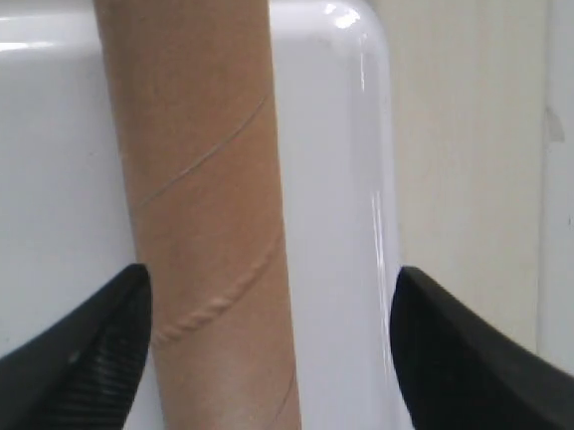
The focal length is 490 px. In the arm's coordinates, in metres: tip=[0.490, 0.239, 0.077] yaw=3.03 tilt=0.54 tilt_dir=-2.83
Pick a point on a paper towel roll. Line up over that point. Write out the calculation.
Paper towel roll: at (184, 27)
Where the gripper would land: (232, 268)
Gap right in the picture ≈ -0.017 m
Gap up in the picture ≈ 0.067 m
Picture right, in the arm's axes = (cos(yaw), sin(yaw)) = (cos(3.03), sin(3.03)) = (-0.994, 0.111)
Picture up, in the arm's axes = (-sin(yaw), cos(yaw)) = (-0.111, -0.994)
Move = gap right × picture right + gap up × picture up = -0.017 × (-0.994, 0.111) + 0.067 × (-0.111, -0.994) = (0.009, -0.068) m
New position = tip + move = (0.490, 0.239) + (0.009, -0.068) = (0.499, 0.171) m
Length of the move = √(0.009² + (-0.068)²) = 0.069 m
Lined up before moving (within 0.02 m)? 0.069 ≥ 0.02, so no
